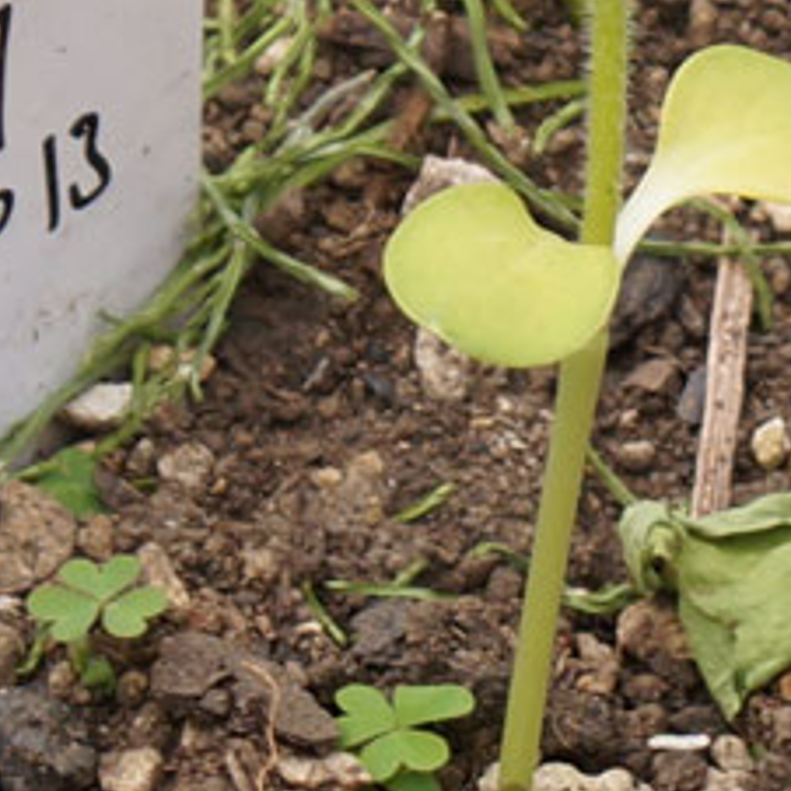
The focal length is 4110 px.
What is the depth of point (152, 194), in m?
0.408
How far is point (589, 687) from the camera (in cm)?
38.2
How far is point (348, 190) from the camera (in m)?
0.424
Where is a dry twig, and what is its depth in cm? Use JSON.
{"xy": [722, 386], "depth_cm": 40.5}
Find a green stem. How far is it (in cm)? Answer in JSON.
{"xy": [596, 229], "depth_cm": 34.2}
